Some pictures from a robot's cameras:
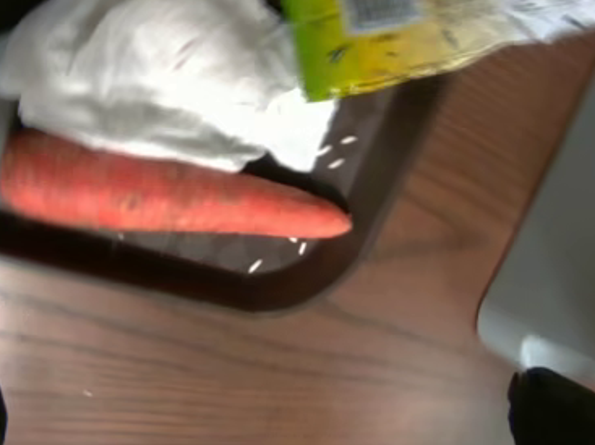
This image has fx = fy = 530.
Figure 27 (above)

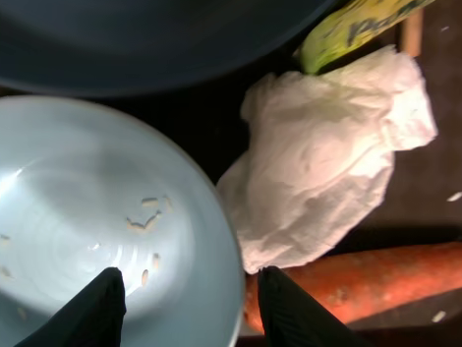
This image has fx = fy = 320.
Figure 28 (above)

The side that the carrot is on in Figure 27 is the left.
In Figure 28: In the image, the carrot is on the right.
